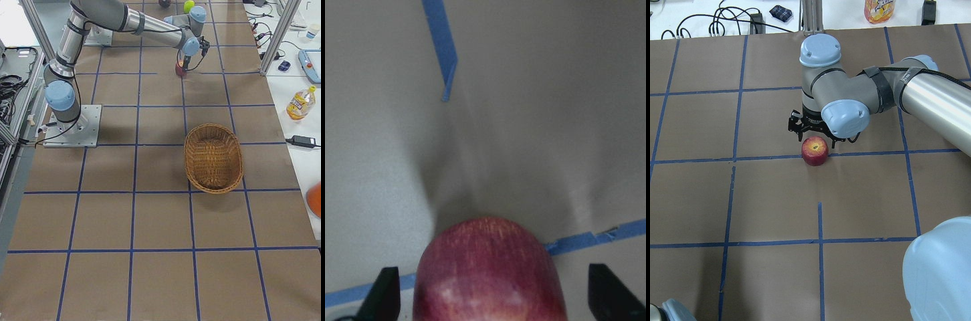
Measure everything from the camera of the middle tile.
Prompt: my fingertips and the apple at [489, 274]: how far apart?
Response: approximately 0.036m

